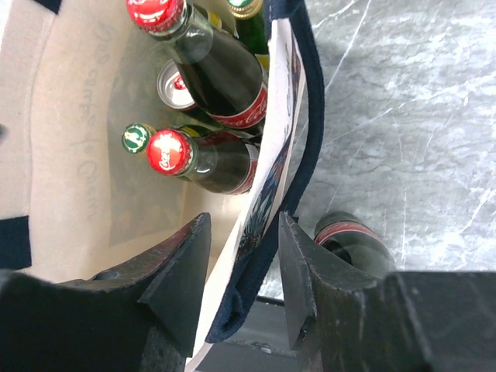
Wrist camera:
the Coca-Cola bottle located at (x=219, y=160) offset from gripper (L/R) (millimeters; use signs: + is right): -21
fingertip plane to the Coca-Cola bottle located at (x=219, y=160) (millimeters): 76
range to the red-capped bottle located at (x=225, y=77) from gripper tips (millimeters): 107
